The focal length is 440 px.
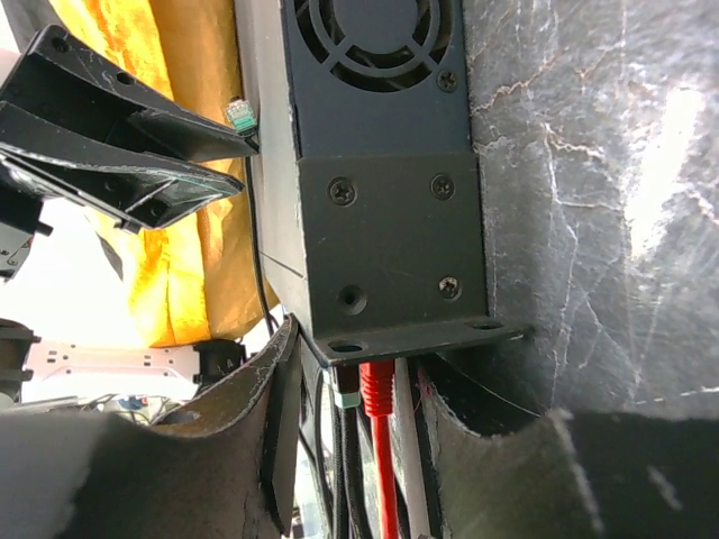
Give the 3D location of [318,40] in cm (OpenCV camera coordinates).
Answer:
(-0.9, -5.1, 9.7)

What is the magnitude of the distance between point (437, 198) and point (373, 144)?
0.02 meters

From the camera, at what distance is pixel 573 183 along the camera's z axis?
7.6 centimetres

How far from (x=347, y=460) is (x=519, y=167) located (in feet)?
0.40

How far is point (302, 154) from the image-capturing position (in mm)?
95

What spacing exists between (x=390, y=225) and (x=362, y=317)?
2.2 cm

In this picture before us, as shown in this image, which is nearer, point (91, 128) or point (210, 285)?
point (91, 128)

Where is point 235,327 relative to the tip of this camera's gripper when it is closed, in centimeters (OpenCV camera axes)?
(-17.9, 6.3, 50.3)

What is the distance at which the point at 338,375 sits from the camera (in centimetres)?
12.8

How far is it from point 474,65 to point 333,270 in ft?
0.19

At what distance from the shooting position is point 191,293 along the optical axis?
0.56 m

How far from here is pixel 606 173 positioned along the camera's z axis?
0.07 metres

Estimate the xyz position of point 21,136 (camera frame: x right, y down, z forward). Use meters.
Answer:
(-0.169, -0.068, 0.218)

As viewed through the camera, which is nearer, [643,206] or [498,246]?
[643,206]

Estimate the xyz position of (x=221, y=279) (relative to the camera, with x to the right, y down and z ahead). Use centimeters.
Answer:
(-18.1, 1.1, 58.6)

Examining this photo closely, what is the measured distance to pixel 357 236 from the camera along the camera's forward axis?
9.8 cm

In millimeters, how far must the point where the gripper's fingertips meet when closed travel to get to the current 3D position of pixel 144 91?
197

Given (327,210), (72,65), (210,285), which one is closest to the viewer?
(327,210)

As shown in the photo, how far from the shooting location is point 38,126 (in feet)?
0.73

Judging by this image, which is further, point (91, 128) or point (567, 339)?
point (91, 128)

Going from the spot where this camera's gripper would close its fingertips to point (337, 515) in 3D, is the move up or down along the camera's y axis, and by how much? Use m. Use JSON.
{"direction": "down", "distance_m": 0.081}

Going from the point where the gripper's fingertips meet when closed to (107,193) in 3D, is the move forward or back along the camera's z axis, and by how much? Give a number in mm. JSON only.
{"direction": "forward", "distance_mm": 109}

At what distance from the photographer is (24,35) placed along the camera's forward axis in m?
0.37

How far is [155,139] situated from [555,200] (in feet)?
0.87

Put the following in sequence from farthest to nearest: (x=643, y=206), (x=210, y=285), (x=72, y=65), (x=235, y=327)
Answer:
(x=235, y=327) > (x=210, y=285) > (x=72, y=65) > (x=643, y=206)

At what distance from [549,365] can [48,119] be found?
0.28 metres

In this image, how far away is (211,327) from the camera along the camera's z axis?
61.9cm
